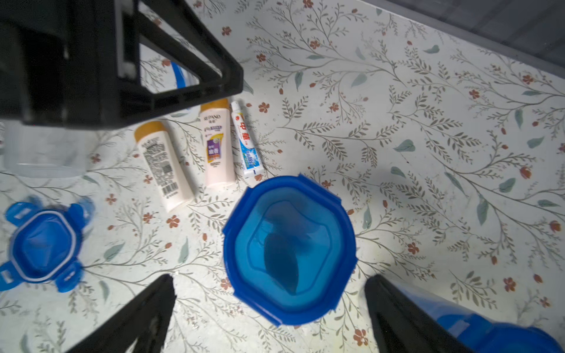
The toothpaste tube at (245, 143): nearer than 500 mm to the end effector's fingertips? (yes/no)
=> yes
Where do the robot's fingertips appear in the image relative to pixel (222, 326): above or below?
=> above
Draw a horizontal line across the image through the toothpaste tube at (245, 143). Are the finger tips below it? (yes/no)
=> yes
